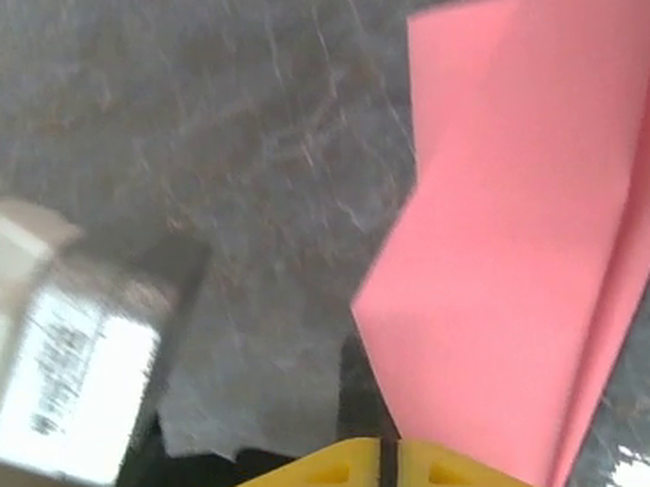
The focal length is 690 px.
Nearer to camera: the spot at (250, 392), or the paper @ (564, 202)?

The paper @ (564, 202) is closer.

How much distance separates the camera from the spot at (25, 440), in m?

Depth: 0.123 meters.

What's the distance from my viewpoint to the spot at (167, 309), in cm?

The camera is 12.2 centimeters from the spot at (167, 309).

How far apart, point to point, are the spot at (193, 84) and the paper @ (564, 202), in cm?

I'd say 14.7 centimeters.

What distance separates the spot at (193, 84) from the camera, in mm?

About 239 millimeters.

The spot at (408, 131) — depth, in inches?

Close to 6.6 inches.

